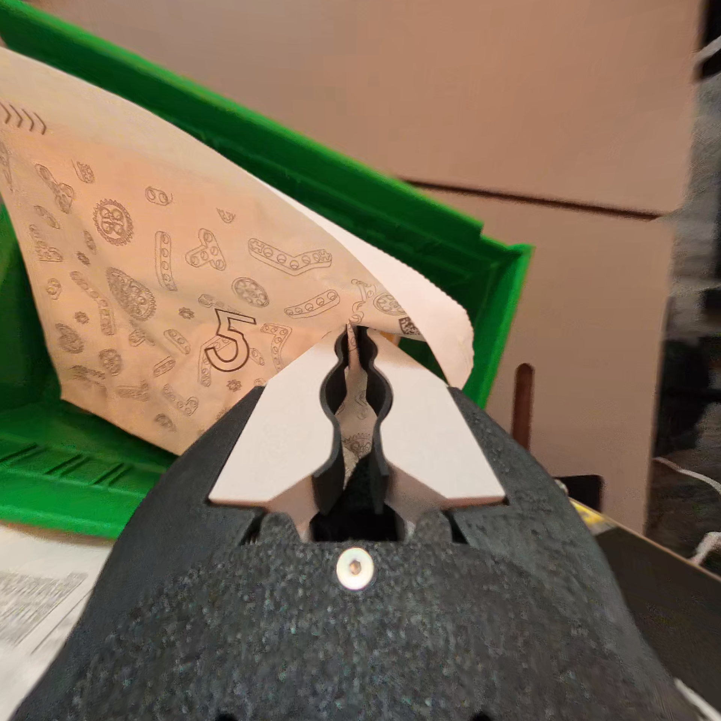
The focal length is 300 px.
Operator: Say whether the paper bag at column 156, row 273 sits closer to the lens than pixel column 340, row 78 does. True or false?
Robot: true
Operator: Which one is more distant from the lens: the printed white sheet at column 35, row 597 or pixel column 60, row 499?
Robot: pixel column 60, row 499
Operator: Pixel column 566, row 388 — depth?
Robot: approx. 309 millimetres
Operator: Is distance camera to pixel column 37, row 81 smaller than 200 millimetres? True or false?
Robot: true
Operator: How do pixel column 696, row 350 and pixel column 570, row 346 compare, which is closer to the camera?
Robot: pixel column 570, row 346
